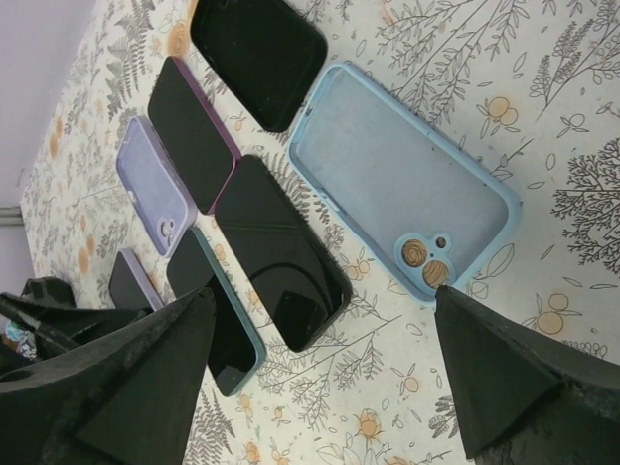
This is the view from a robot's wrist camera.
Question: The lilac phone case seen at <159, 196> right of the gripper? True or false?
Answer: false

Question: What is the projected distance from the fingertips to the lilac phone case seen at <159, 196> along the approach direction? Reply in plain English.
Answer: Depth-wise, along the approach, the lilac phone case seen at <159, 196> lies in front of the fingers by 9.2 in.

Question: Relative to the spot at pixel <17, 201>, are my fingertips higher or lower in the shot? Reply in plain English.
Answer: In the shot, the fingertips appear lower than the spot at pixel <17, 201>.

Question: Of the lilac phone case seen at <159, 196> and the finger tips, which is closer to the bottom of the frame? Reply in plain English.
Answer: The finger tips are closer to the bottom edge than the lilac phone case seen at <159, 196>.

